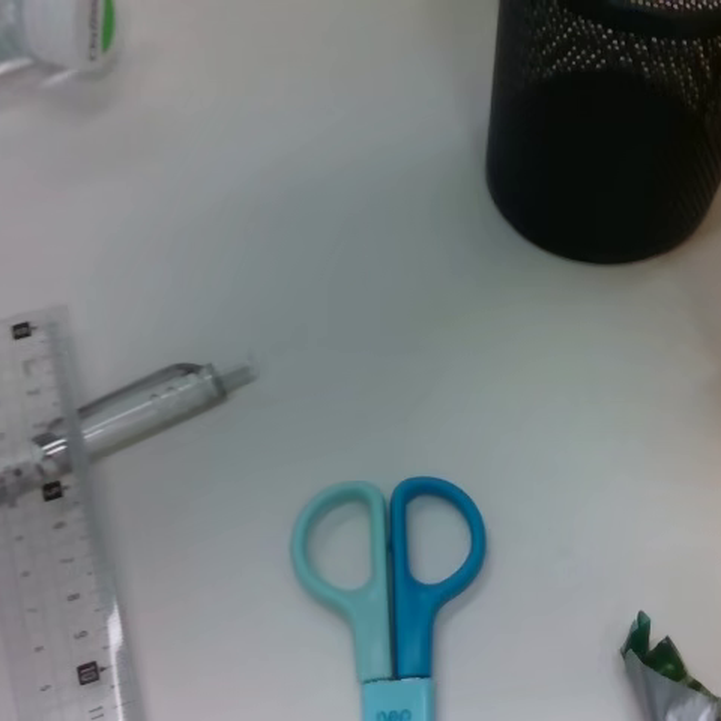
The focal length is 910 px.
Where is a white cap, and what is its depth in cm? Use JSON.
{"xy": [69, 33], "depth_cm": 29.5}
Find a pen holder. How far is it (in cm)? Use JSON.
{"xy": [624, 98], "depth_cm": 23.9}
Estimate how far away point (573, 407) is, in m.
0.28
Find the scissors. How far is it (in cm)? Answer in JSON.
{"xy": [389, 615], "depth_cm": 24.3}
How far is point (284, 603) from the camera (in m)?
0.25
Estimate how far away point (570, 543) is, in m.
0.26
